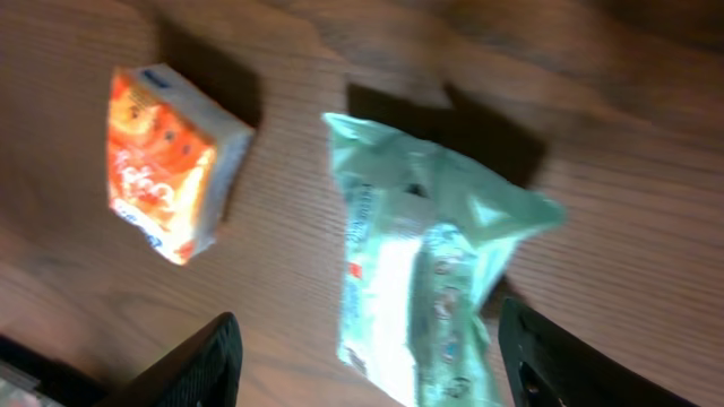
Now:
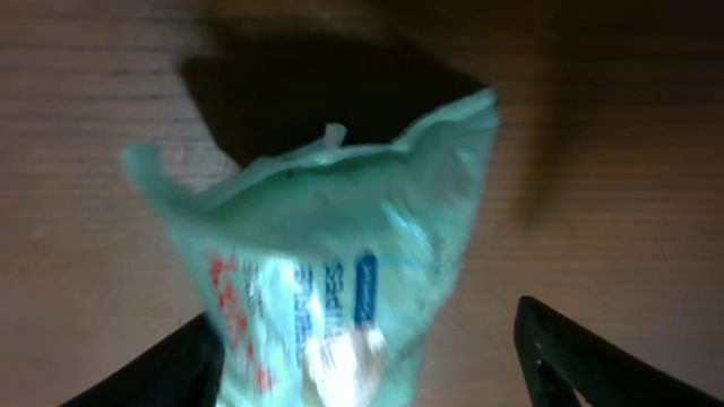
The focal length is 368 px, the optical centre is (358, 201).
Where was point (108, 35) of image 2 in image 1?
[581, 156]
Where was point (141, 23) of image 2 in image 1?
[611, 155]
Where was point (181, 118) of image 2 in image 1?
[591, 213]
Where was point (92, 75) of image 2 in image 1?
[548, 174]
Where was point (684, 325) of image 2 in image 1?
out of view
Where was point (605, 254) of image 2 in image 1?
out of view
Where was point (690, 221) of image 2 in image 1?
out of view
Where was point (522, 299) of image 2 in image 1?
on the gripper
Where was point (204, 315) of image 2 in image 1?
on the gripper
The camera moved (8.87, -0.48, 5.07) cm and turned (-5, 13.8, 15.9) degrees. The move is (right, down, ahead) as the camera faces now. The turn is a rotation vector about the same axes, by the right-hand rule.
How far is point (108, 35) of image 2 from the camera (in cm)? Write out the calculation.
Same point in image 1: (581, 156)
Lens distortion: small
With the camera's turn undone = (581, 156) rotated by (5, -13.8, -15.9) degrees = (455, 86)
Shift in x = 455 - 108 = 347 px
Pixels from centre = 455 - 358 = 97 px
Depth = (focal length * move right - pixels from centre * move ahead) / shift = (368 * 8.87 - 97 * 5.07) / 347 = (3264.16 - 491.79) / 347 = 2772.37 / 347 = 8.0 cm
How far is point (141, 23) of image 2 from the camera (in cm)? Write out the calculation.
Same point in image 1: (611, 155)
Lens distortion: small
With the camera's turn undone = (611, 155) rotated by (5, -13.8, -15.9) degrees = (478, 79)
Shift in x = 478 - 141 = 337 px
Pixels from centre = 478 - 358 = 120 px
Depth = (focal length * move right - pixels from centre * move ahead) / shift = (368 * 8.87 - 120 * 5.07) / 337 = (3264.16 - 608.4) / 337 = 2655.76 / 337 = 7.9 cm
